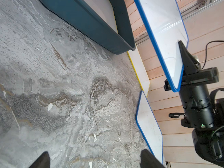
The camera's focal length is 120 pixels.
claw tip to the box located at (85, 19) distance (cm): 24.8
